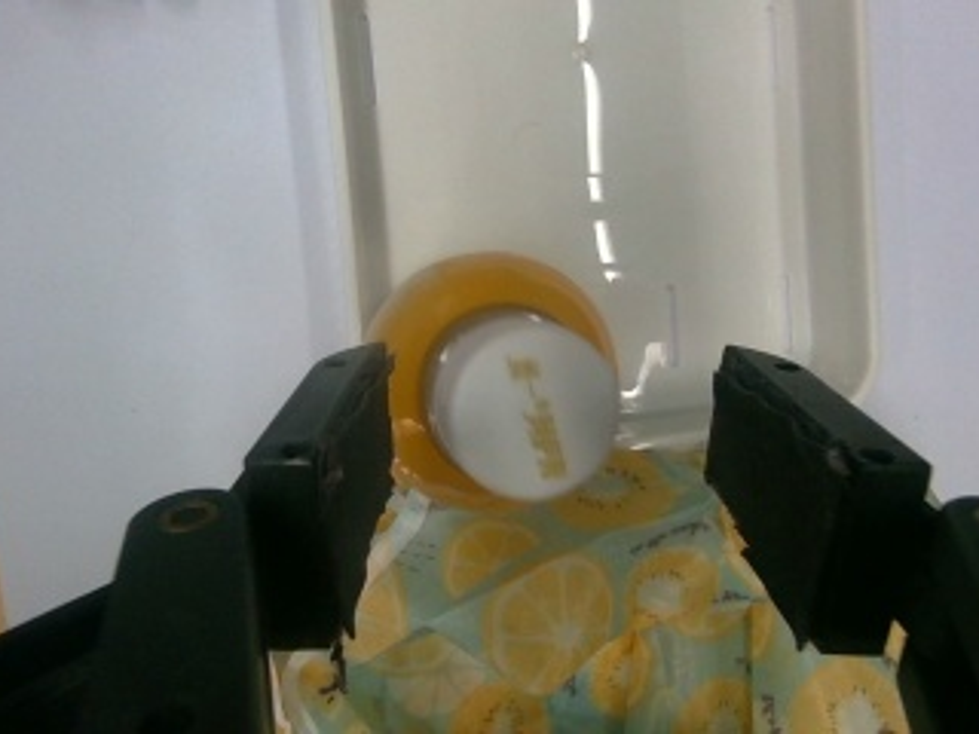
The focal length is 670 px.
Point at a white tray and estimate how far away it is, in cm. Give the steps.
Location: (607, 136)
Endpoints: (347, 223), (870, 223)
Span in the image = 870 - 347 = 523 px
Physical span ≈ 20.7 cm
Distance = focal length · physical span / span in the image = 670 · 20.7 / 523 = 26.5 cm
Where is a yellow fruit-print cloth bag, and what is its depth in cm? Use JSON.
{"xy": [570, 616], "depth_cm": 20.5}
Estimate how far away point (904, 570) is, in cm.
7.2
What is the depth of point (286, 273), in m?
0.261
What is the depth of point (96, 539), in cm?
25.7
